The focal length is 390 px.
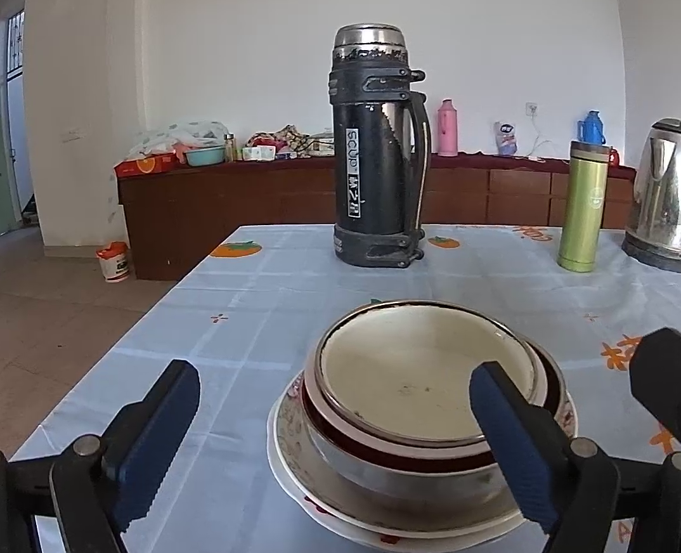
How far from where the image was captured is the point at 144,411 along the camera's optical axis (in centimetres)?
8.3

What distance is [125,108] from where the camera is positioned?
2.501m

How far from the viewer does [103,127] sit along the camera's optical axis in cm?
257.9

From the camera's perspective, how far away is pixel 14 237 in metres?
3.989

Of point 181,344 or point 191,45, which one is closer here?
point 181,344

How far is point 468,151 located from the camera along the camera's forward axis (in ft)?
7.830

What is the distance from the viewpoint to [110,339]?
73.02 inches

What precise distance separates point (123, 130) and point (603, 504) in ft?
10.781

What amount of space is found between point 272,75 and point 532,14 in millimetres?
1847

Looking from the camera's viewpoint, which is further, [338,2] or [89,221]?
[89,221]

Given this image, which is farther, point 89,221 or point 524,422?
point 89,221

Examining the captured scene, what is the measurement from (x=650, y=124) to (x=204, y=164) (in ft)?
9.791

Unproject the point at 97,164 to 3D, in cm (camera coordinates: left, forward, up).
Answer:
(203.1, 271.4, 91.8)

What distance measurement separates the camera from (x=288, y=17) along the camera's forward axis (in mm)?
2184

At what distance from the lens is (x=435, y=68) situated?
221.1 cm

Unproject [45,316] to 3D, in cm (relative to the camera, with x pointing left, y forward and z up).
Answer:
(196.5, 205.2, -29.0)

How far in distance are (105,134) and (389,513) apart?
3362 millimetres

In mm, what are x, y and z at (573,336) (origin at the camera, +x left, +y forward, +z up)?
(-238, 346, -64)

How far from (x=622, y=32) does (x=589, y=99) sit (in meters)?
0.662

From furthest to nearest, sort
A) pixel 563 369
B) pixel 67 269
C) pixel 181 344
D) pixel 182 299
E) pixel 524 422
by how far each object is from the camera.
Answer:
1. pixel 67 269
2. pixel 182 299
3. pixel 181 344
4. pixel 563 369
5. pixel 524 422

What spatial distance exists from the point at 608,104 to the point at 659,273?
2.453 meters

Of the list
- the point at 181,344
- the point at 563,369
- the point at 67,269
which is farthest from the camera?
the point at 67,269

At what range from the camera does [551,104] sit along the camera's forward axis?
2175mm
